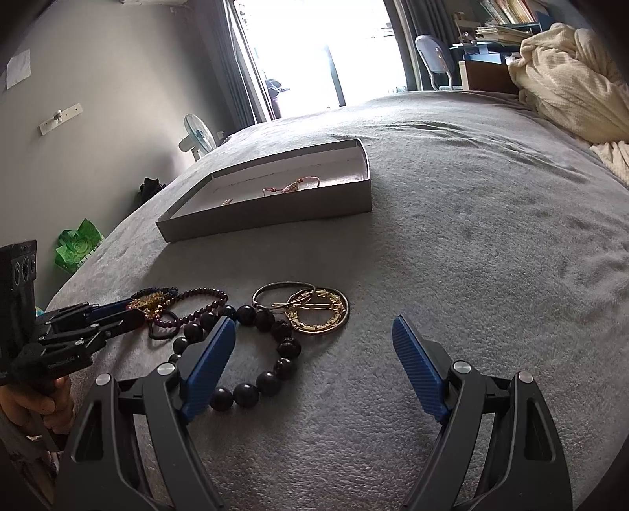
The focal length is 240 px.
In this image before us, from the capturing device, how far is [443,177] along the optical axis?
263 mm

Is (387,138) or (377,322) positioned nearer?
(377,322)

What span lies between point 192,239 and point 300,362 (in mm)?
242

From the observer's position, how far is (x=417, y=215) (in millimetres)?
219

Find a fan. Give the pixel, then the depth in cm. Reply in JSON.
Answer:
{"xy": [198, 135], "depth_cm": 160.1}

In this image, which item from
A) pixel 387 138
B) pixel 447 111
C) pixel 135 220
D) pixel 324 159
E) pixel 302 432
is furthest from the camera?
pixel 447 111

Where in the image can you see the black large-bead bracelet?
(251, 353)

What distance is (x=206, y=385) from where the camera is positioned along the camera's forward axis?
76 mm

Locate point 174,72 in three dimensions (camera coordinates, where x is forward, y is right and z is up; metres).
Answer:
(1.483, -1.281, 1.743)

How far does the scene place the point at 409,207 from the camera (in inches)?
9.15

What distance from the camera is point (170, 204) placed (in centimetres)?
49.0

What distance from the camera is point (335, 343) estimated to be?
14.2 cm

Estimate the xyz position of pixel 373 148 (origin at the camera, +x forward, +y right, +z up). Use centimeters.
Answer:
(40.6, 11.5, 20.3)

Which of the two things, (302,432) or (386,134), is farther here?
(386,134)

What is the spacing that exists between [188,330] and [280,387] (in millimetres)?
79

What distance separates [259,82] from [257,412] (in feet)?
9.96

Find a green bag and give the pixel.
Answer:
(78, 243)

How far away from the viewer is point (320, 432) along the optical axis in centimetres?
9.8

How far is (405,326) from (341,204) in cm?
16.9

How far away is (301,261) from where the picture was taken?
0.21 meters

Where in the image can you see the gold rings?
[314, 310]
